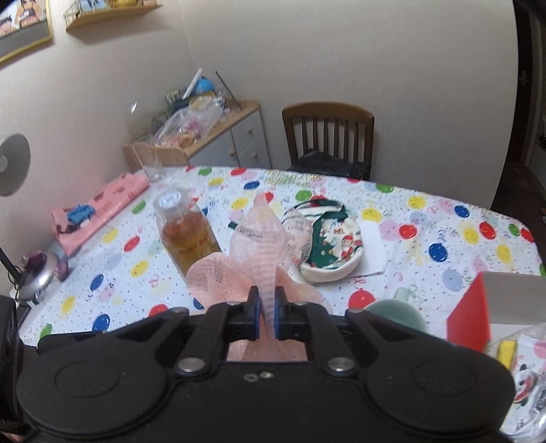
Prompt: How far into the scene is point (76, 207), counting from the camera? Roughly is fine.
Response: 0.67 m.

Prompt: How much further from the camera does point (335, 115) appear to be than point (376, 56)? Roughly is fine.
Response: 0.22 m.

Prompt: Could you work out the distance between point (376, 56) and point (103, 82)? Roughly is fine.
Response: 1.10 m.

